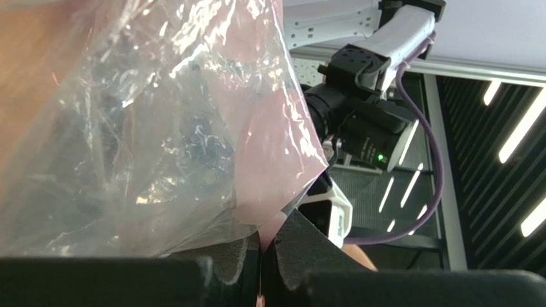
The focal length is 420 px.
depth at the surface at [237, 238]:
3.5 in
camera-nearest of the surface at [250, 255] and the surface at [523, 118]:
The surface at [250, 255]
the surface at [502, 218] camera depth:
137.2 in
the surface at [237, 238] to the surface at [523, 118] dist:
148.8 in
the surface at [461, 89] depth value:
167.6 in
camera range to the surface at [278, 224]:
3.8 in
